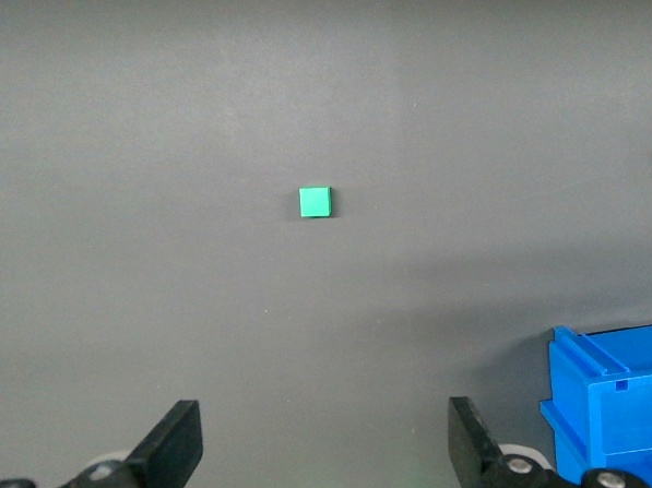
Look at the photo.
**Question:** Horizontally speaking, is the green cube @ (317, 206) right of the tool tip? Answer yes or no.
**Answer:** no

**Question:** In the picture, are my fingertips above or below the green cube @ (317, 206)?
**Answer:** In the picture, the fingertips are below the green cube @ (317, 206).

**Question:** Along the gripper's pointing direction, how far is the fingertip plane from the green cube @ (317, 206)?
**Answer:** Roughly 37.4 centimeters ahead of the tips.

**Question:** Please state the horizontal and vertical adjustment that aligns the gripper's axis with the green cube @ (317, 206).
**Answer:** You'd move 3.5 centimeters to the left and 10.4 centimeters up.

